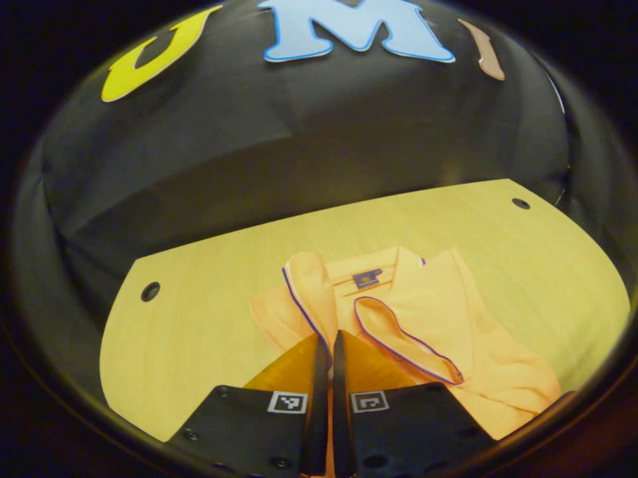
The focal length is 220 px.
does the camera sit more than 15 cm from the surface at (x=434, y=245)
yes
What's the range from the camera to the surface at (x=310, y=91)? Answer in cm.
30.9 cm
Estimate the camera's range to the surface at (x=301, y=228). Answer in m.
0.435 m
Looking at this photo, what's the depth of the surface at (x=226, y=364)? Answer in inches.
8.1 in
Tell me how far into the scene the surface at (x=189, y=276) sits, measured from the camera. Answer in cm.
36.1 cm
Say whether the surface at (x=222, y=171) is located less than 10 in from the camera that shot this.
no
